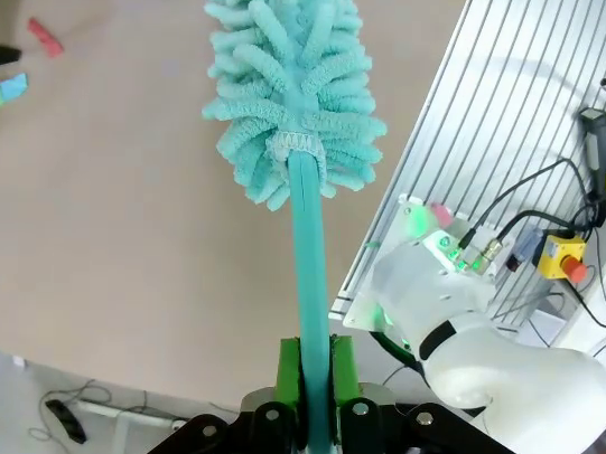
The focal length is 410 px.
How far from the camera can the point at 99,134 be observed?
35.0cm

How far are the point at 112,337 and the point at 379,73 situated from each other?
0.433 metres

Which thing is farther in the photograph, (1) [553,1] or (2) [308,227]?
(1) [553,1]

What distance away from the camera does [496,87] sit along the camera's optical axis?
524mm

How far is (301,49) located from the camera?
13.9 centimetres

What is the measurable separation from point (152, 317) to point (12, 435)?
236.1cm

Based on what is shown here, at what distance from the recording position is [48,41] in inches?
11.76

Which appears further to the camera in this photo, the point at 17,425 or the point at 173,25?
the point at 17,425

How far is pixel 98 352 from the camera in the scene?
18.44 inches

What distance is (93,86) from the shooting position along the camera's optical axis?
32.8 cm

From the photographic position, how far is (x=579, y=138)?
22.58 inches

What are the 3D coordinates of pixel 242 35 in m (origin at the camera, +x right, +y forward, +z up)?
(-0.022, 0.138, 0.071)

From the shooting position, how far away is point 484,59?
1.654 feet

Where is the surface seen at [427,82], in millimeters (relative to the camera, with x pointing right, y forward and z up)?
(124, 375, 144)

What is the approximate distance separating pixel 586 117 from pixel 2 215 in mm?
828

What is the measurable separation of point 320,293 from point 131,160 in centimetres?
30.6

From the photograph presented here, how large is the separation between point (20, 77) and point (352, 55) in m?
0.344

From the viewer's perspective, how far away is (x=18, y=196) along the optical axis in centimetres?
35.9

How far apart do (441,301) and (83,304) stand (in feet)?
1.473

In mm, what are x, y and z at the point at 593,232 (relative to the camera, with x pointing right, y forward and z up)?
(558, 643, -3)

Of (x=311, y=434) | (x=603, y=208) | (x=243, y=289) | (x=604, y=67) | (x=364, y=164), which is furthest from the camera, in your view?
(x=603, y=208)

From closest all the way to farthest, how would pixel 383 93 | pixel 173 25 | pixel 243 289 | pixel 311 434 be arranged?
1. pixel 311 434
2. pixel 173 25
3. pixel 383 93
4. pixel 243 289

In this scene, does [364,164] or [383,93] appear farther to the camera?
[383,93]
